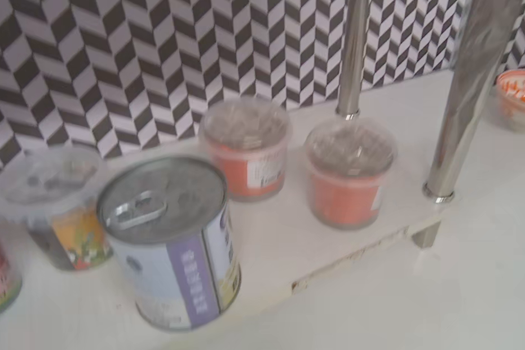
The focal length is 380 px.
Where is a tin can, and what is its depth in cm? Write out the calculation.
Pixel: (163, 209)
Edges: (147, 162), (211, 320)
Apparent size = √((211 - 147)² + (320 - 162)²) = 170 px
Physical size ≈ 10.9 cm
Depth = focal length × physical size / apparent size = 380 × 10.9 / 170 = 24.4 cm
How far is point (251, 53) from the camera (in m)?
0.538
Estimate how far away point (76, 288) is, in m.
0.275
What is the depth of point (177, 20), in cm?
46.5
